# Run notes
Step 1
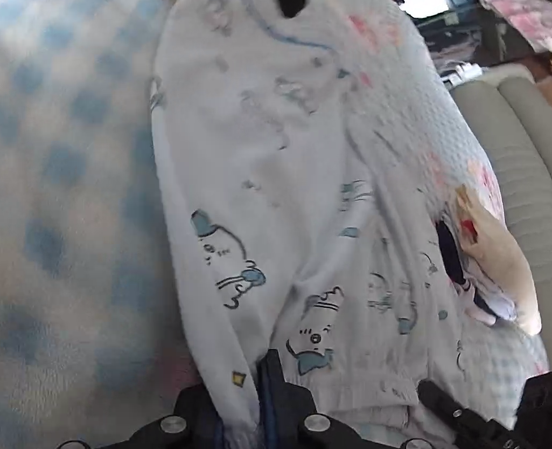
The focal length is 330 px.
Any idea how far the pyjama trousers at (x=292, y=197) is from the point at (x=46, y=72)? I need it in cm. 13.4
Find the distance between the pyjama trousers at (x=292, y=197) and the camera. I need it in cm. 17.8
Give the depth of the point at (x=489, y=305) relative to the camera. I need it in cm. 45.0
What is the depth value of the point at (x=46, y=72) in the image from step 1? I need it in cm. 9.7
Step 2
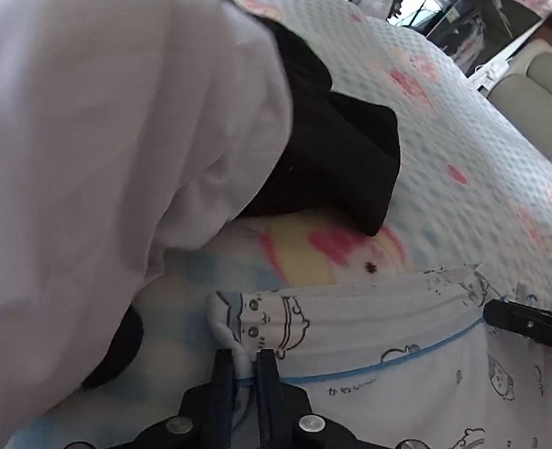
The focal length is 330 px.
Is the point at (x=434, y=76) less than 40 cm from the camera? No
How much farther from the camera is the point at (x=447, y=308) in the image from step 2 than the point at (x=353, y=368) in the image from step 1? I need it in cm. 3.4
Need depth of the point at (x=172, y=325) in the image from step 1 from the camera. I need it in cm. 10.3
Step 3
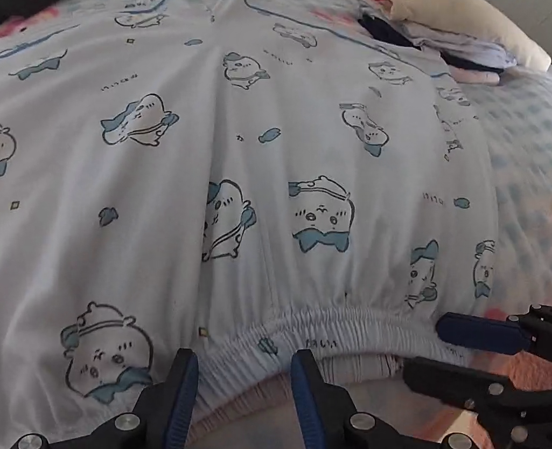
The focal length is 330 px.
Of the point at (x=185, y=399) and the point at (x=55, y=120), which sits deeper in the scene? point at (x=55, y=120)
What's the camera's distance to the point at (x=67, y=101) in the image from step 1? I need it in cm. 10.1
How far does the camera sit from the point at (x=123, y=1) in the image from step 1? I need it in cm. 15.2
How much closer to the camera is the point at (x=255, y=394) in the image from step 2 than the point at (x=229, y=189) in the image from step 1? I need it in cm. 5.0
